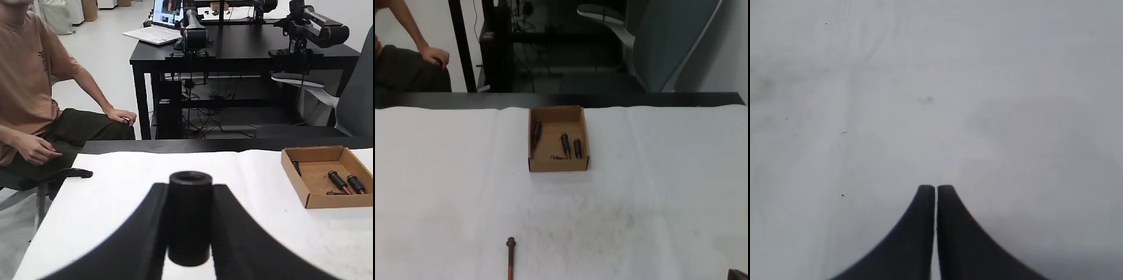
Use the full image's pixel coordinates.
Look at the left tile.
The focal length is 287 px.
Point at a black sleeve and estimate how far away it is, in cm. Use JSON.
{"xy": [189, 224], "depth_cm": 10.7}
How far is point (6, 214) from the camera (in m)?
1.529
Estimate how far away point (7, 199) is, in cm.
156.9
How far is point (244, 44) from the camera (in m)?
1.668
